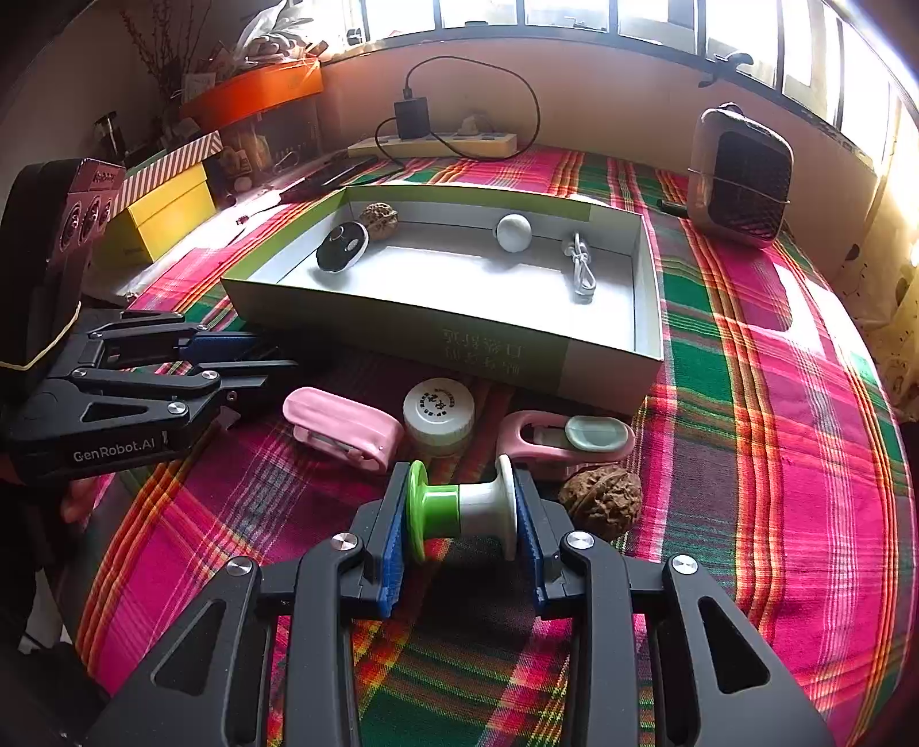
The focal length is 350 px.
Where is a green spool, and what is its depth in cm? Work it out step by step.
Location: (432, 507)
Opposite edges: (406, 511), (459, 510)
Span in the image = √((459 − 406)² + (511 − 510)²) = 53 px
Physical span ≈ 1.5 cm
Distance = focal length × physical span / span in the image = 350 × 1.5 / 53 = 9.9 cm
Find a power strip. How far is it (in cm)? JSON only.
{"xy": [489, 143], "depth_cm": 39.3}
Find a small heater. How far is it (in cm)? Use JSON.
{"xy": [725, 177], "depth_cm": 20.8}
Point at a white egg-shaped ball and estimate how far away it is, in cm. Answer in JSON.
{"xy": [515, 234], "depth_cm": 21.5}
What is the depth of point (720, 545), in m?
0.100
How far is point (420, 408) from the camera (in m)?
0.131
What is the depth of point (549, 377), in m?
0.141
